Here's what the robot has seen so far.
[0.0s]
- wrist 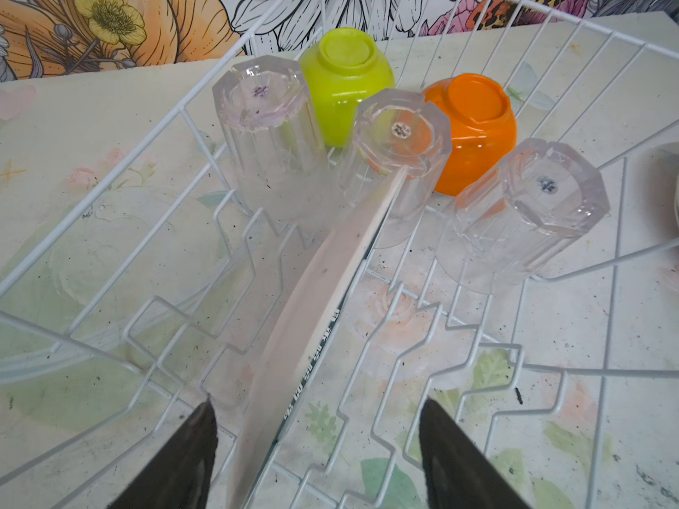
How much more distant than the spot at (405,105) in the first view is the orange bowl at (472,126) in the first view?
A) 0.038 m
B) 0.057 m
B)
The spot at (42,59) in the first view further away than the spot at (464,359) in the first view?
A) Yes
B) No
A)
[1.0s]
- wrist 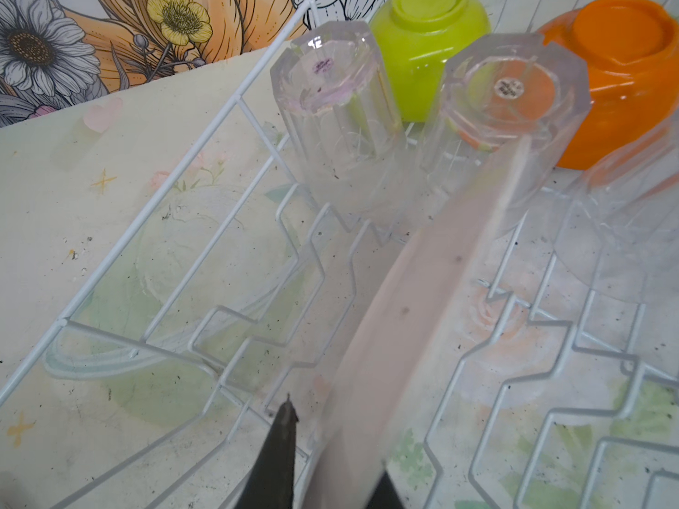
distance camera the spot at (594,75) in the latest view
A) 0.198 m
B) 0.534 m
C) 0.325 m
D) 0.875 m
A)
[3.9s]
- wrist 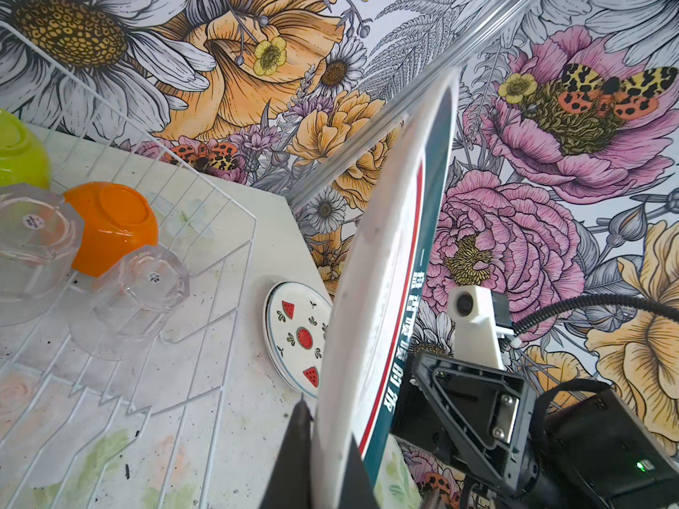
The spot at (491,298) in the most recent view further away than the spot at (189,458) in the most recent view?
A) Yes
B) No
B)
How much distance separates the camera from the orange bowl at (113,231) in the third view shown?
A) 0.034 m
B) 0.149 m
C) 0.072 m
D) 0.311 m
D)
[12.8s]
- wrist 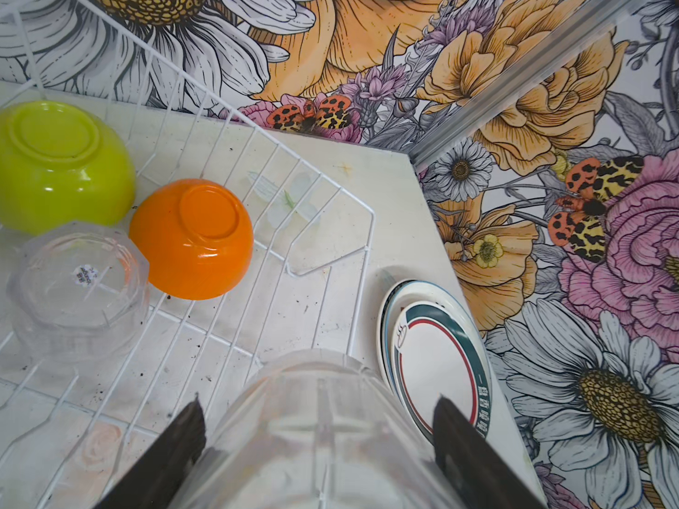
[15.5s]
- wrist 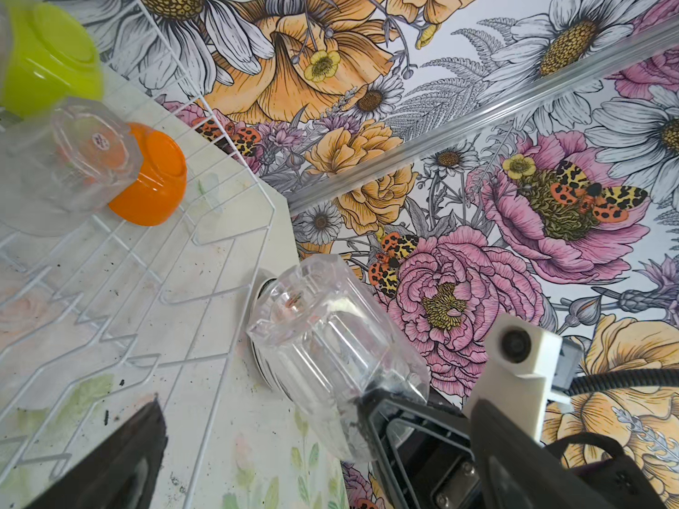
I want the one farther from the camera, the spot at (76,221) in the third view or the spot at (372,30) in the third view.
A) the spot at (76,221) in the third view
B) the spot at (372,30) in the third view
B)
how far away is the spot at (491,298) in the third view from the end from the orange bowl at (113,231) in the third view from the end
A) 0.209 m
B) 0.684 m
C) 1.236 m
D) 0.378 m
D)
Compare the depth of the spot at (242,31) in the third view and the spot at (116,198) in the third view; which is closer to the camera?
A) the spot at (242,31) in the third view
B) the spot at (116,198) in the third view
B)
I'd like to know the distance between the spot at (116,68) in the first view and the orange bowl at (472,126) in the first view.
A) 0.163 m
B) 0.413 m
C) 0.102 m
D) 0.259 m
B)
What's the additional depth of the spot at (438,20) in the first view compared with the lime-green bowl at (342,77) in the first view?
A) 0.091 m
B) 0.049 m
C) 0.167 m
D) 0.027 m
C)
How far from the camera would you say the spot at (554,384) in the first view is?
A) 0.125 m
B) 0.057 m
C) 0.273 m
C)
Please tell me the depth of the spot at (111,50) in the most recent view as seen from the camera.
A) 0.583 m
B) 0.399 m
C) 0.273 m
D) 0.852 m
B)
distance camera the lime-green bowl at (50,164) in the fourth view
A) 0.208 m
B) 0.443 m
A)
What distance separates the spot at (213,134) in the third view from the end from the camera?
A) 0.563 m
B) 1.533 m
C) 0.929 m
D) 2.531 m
A)
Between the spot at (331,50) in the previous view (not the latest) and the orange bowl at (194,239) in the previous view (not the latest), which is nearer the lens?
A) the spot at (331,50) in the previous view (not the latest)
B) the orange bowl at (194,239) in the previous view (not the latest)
B)
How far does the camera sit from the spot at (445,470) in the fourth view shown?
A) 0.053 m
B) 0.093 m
B)
